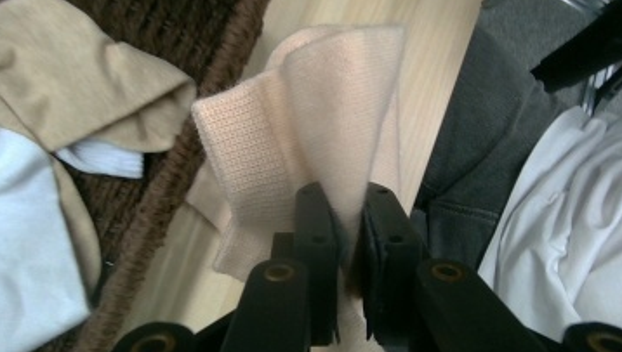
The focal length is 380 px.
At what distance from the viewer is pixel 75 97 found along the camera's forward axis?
20.7cm

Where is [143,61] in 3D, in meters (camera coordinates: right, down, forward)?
(-0.096, -0.066, 0.217)

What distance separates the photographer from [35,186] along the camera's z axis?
0.207m

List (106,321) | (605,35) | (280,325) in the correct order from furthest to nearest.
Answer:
(605,35), (106,321), (280,325)

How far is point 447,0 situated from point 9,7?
301 millimetres

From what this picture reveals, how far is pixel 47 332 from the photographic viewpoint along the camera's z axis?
19.6 cm

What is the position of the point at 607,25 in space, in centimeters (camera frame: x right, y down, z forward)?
(32.9, -16.8, 42.7)

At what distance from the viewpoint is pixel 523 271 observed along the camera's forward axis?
0.324 metres

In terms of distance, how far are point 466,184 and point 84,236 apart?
1.131 ft

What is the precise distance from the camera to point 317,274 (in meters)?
0.077

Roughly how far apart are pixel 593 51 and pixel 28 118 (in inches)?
21.77

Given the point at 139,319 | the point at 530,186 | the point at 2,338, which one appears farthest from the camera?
the point at 530,186

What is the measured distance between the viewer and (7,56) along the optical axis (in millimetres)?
205

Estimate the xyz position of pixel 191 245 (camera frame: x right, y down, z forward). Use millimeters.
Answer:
(-78, 46, 244)

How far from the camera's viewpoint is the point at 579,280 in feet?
0.978

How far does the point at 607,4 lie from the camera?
118.8 cm

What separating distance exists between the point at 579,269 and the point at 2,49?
42.0 cm

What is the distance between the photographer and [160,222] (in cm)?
14.4

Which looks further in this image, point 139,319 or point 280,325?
point 139,319

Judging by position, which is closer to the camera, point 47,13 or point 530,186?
point 47,13

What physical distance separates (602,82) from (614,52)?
2.921 feet

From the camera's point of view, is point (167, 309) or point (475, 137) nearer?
point (167, 309)

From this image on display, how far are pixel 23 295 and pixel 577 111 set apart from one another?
20.20 inches
